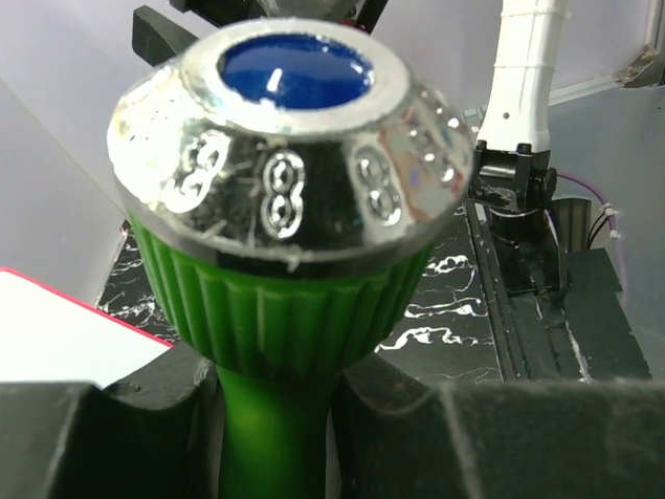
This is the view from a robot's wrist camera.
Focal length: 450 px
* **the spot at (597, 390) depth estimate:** 36 millimeters
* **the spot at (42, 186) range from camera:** 815 millimeters
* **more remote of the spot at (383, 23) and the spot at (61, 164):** the spot at (61, 164)
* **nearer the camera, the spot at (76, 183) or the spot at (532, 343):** the spot at (532, 343)
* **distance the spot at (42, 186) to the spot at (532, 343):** 863 millimeters
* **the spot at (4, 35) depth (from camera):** 710 millimeters
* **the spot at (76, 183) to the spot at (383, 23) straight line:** 675 millimeters
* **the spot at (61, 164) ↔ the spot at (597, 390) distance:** 1025 millimeters
